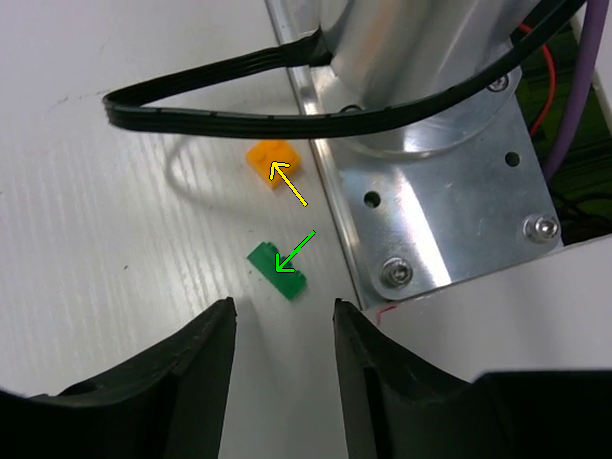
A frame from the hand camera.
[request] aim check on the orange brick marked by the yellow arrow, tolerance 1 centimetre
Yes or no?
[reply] no
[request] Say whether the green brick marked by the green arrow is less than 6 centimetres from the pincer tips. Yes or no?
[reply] yes
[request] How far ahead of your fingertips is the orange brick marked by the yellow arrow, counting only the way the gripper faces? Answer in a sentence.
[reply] Looking down the gripper's axis, the fingertips are behind the orange brick marked by the yellow arrow by 5.5 centimetres.
